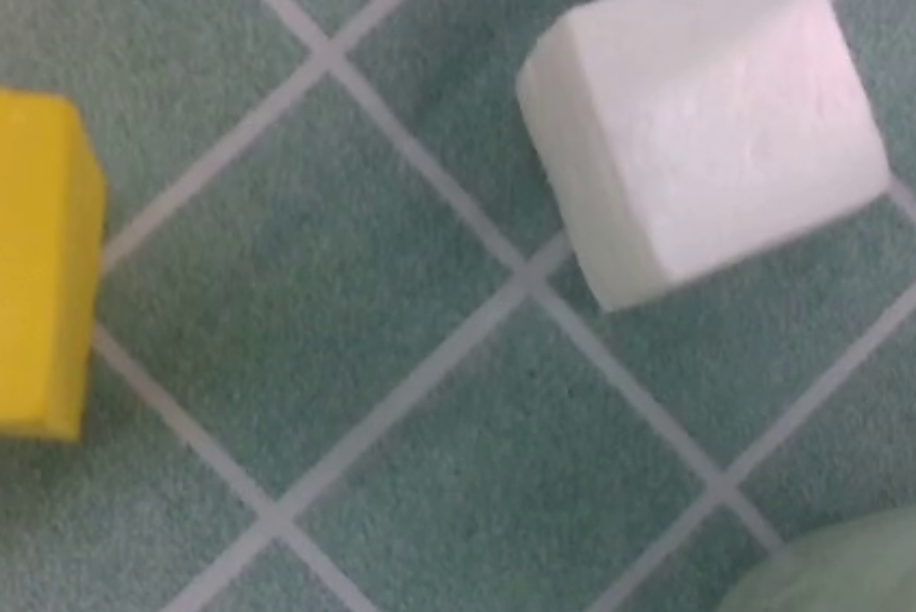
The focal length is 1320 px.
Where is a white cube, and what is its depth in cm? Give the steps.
Location: (697, 114)
Opposite edges: (549, 178), (852, 62)
Apparent size = sqrt((852 - 549)**2 + (178 - 62)**2) = 324 px
Real size ~ 4.1 cm
Depth = focal length * real size / apparent size = 1320 * 4.1 / 324 = 16.7 cm
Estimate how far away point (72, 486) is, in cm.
18.4
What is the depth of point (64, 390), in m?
0.16
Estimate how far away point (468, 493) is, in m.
0.19
